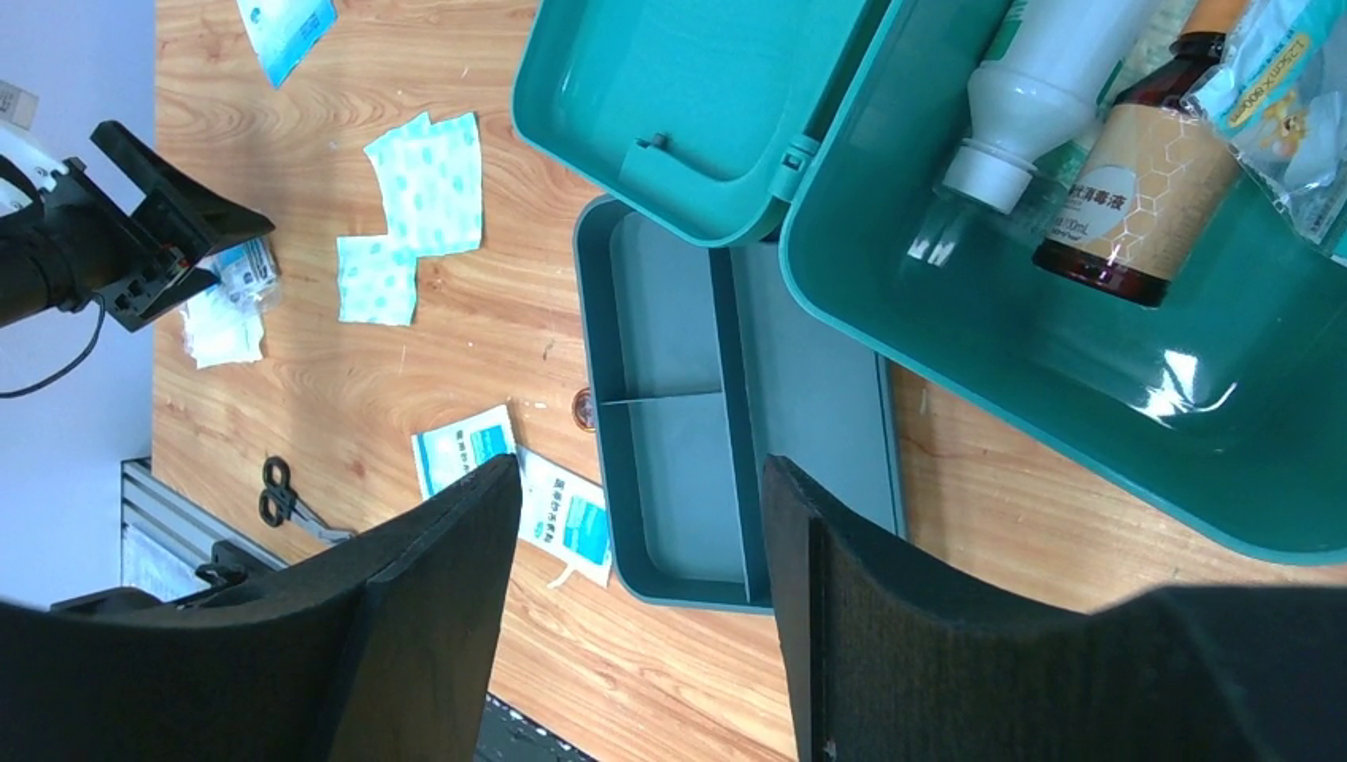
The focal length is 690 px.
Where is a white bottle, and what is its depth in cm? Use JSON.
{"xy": [1063, 40], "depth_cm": 22.6}
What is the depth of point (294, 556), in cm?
58.6
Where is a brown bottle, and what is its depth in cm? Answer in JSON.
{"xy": [1161, 170], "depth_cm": 21.5}
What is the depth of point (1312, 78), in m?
0.19
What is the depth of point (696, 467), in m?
0.37
